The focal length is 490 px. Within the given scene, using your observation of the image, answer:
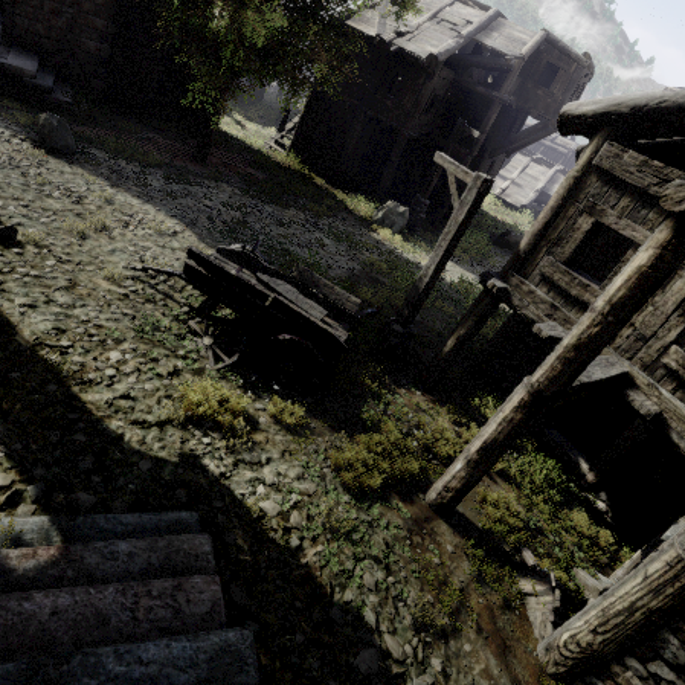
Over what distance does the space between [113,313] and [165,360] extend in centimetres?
130

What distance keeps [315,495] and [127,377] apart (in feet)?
10.00

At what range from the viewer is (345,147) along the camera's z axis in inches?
862

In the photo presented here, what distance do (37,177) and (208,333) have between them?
645cm

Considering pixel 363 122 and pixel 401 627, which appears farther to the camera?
pixel 363 122

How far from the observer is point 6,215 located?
8904 mm

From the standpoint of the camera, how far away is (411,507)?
24.4 ft

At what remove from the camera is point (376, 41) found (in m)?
19.8

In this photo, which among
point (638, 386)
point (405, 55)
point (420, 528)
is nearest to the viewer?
point (420, 528)

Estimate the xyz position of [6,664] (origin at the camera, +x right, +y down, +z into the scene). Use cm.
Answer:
(-200, 189, 307)

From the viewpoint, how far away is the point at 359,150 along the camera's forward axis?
22919mm

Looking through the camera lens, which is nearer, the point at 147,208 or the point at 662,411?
the point at 662,411

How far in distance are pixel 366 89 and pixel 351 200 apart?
491 cm

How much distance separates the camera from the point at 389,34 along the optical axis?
772 inches

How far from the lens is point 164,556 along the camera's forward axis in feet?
15.0

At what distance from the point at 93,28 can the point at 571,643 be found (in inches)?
850

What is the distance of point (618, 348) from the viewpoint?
7.87 metres

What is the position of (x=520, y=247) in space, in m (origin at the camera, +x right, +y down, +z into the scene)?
(3.30, -1.78, 8.95)

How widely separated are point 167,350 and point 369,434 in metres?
3.48

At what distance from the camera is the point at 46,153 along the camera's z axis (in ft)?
40.2

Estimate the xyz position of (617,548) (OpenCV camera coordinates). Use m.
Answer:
(4.98, 3.68, 9.31)

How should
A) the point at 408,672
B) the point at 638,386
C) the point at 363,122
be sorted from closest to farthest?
the point at 408,672 → the point at 638,386 → the point at 363,122

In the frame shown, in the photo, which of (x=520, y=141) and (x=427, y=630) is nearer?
(x=427, y=630)
